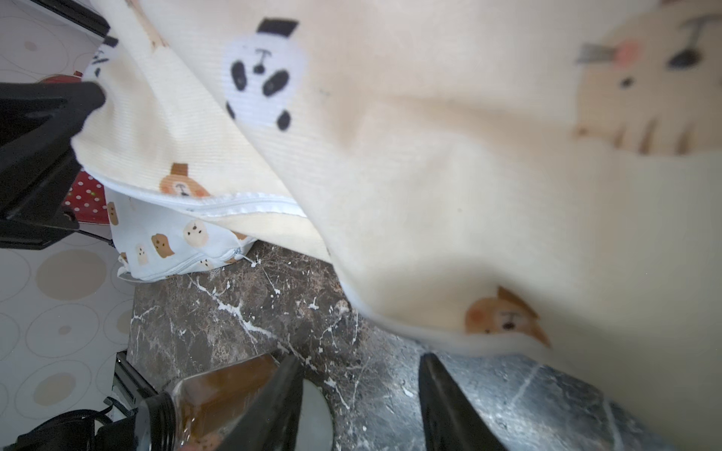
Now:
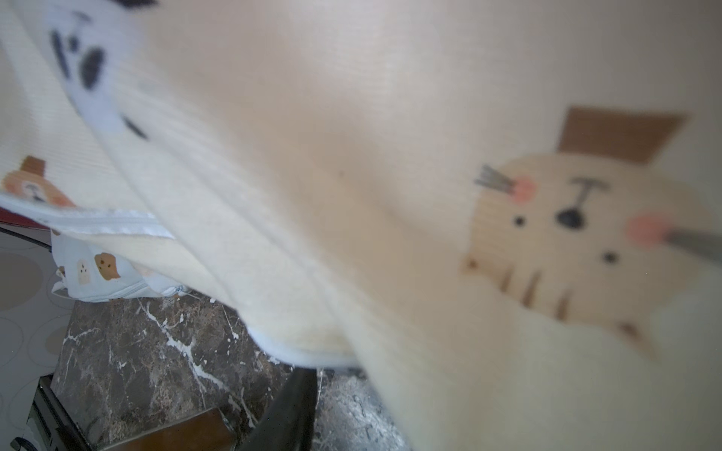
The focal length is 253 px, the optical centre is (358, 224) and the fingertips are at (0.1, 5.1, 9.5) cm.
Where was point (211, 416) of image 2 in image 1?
[264, 359]
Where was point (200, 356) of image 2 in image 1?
[248, 314]
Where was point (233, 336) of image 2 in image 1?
[275, 292]
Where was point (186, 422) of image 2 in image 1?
[242, 363]
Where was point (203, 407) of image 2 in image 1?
[256, 354]
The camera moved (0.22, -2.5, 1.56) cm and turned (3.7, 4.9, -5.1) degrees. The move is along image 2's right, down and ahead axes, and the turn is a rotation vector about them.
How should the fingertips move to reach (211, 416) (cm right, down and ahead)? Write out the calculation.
Match in image 1: (264, 359)
Lens distortion: small
With the camera's turn undone = (264, 359) rotated by (-3.7, -4.9, 5.1) degrees = (221, 376)
Disparity in y = 376 - 416 = -40 px
Pixels from centre = 376 - 224 = 152 px
Depth = (focal length * move down - pixels from centre * move ahead) / disparity = (253 * (-2.5) - 152 * 1.56) / (-40) = (-632.5 - 237.12) / (-40) = -869.62 / (-40) = 21.7 cm
Right of the camera ~ -12.6 cm
Down from the camera ~ 15.4 cm
From the fingertips = (right, down, depth) - fingertips = (-12.6, 15.4, 21.7) - (0.1, 5.1, 9.5) = (-12.7, 10.3, 12.2) cm
Would the fingertips close on that exact spot? no
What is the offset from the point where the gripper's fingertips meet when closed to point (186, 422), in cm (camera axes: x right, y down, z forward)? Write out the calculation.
Match in image 1: (242, 363)
Lens distortion: small
With the camera's turn undone = (242, 363) rotated by (-3.7, -4.9, 5.1) degrees = (195, 379)
Disparity in y = 379 - 422 = -43 px
Pixels from centre = 379 - 224 = 155 px
Depth = (focal length * move down - pixels from centre * move ahead) / disparity = (253 * (-2.5) - 155 * 1.56) / (-43) = (-632.5 - 241.8) / (-43) = -874.3 / (-43) = 20.3 cm
Right of the camera ~ -13.8 cm
Down from the camera ~ 14.8 cm
From the fingertips = (right, down, depth) - fingertips = (-13.8, 14.8, 20.3) - (0.1, 5.1, 9.5) = (-13.9, 9.7, 10.8) cm
Would the fingertips close on that exact spot? no
